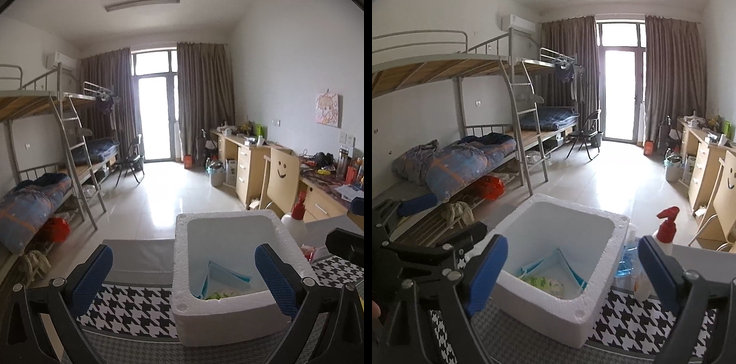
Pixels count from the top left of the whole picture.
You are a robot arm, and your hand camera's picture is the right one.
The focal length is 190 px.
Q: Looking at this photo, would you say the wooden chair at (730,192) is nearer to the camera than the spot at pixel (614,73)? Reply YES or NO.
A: YES
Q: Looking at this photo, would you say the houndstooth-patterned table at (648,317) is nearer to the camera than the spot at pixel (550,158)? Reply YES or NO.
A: YES
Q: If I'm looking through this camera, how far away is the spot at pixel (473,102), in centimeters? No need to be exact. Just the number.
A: 245
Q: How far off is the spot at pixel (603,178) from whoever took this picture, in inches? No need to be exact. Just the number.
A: 93
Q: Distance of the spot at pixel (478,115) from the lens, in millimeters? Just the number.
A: 2599
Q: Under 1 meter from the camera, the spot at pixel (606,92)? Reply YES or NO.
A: NO
